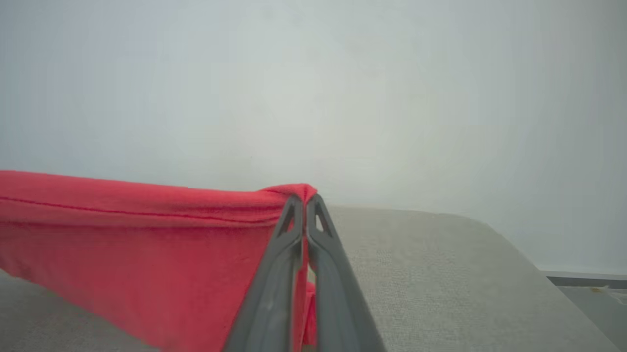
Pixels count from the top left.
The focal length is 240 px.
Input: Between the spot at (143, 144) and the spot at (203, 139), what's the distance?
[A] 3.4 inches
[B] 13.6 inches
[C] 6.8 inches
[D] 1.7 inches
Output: [C]
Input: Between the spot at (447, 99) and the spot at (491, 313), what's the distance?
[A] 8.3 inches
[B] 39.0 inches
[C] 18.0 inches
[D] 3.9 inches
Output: [C]
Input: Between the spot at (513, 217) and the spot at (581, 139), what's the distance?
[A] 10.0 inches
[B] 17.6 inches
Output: [A]
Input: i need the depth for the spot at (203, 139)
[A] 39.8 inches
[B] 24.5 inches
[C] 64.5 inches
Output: [B]
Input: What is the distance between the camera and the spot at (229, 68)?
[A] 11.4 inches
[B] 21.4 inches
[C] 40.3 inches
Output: [B]
